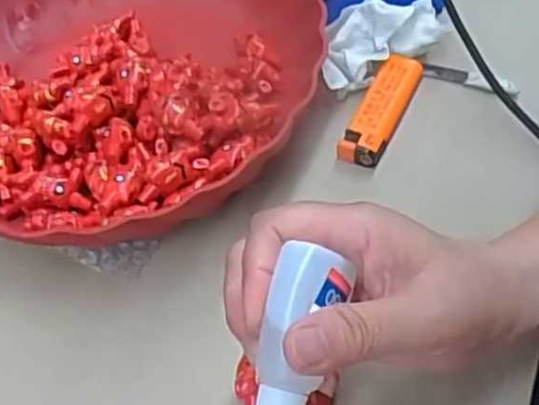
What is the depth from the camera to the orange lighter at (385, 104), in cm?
40.9
